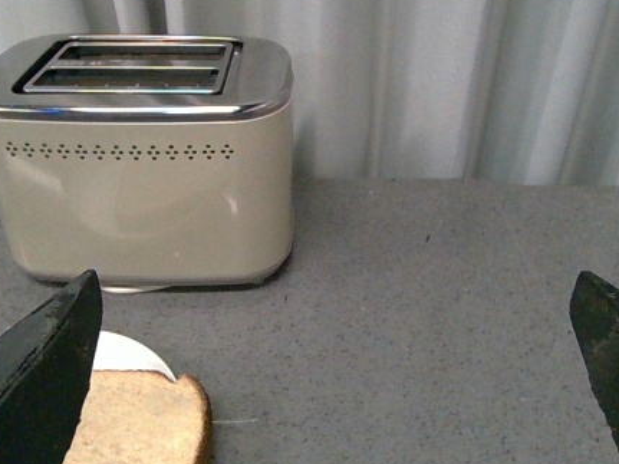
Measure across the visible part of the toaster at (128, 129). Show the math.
Physical size ≈ 21.8 cm
Endpoints: (128, 36), (128, 286)
Size in pixels = 286 − 36 = 250 px
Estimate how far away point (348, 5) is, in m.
0.576
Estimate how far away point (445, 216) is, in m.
0.589
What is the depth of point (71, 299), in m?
0.087
